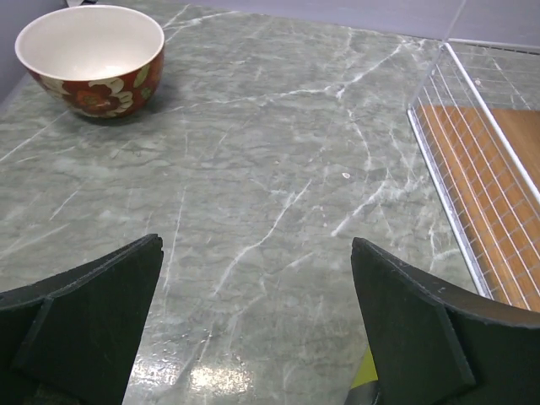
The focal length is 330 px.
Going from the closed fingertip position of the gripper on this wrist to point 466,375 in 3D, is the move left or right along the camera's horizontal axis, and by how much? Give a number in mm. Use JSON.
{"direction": "right", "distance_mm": 44}

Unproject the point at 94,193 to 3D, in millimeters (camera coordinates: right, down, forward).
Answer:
(-141, -9, 266)

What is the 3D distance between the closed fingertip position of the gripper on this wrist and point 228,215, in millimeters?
120

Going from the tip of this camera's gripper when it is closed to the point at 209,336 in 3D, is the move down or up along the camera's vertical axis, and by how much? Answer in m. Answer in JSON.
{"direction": "down", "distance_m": 0.068}

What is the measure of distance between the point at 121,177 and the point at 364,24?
404mm

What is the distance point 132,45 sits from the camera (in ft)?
1.070

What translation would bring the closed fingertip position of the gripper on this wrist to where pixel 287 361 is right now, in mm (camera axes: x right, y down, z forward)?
(18, 82, 60)

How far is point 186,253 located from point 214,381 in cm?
8.9

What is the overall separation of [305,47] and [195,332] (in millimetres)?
359

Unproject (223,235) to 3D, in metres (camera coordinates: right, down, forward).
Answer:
(-0.035, 0.024, 0.255)

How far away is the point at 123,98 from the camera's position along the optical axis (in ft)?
0.903

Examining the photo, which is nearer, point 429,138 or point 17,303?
point 17,303

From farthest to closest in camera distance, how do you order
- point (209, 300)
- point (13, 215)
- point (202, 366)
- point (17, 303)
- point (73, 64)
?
point (73, 64) → point (13, 215) → point (209, 300) → point (202, 366) → point (17, 303)

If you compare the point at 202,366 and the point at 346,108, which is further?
the point at 346,108

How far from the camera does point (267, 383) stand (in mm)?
201

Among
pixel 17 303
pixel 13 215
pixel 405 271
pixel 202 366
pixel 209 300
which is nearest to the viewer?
pixel 17 303

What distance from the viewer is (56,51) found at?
0.300 meters

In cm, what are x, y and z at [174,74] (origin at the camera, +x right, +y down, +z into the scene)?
(-10.4, -14.3, 36.0)

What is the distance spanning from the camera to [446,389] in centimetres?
7.0

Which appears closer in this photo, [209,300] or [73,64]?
[209,300]

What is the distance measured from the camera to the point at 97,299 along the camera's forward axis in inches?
3.71

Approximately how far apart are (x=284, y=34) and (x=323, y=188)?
25.2cm

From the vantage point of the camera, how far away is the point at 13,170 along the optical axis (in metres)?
0.270

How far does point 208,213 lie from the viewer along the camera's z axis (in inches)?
10.43

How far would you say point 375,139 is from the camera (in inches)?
13.08

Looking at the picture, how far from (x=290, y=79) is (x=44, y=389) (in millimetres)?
360

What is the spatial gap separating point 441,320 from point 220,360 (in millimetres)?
167
